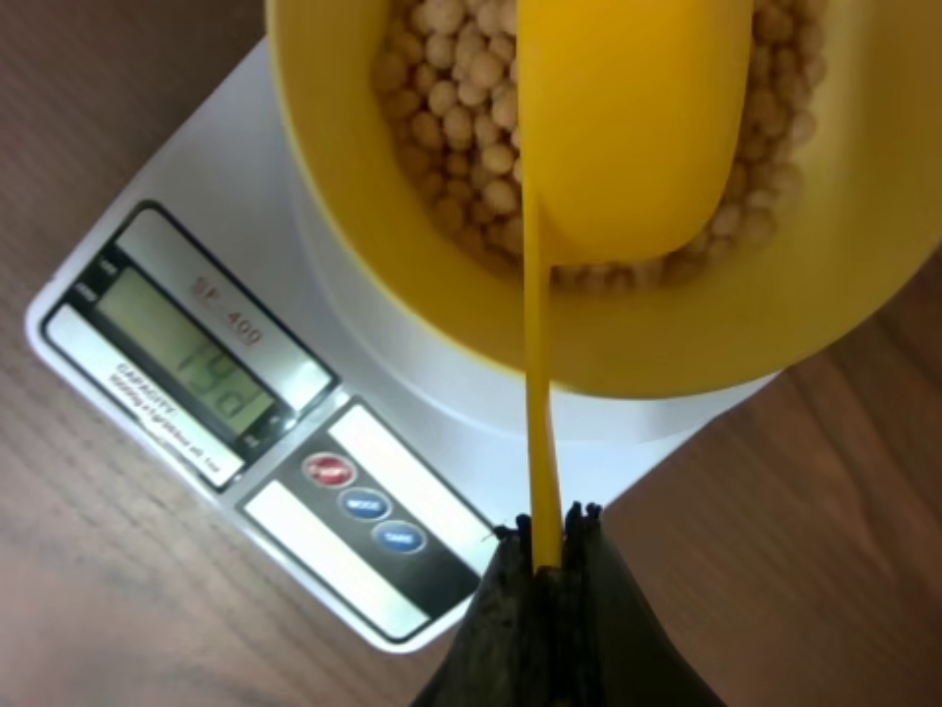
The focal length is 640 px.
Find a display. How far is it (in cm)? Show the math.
Location: (138, 307)
Opposite edges: (112, 285), (255, 417)
Span in the image = sqrt((255 - 112)**2 + (417 - 285)**2) = 195 px
Physical span ~ 5.1 cm
Depth = focal length * physical span / span in the image = 640 * 5.1 / 195 = 16.7 cm
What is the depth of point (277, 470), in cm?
18.4
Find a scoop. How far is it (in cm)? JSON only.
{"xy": [656, 120], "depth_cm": 10.0}
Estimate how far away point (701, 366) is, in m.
0.116
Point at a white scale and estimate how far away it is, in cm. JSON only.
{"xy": [366, 480], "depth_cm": 18.4}
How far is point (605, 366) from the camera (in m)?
0.118
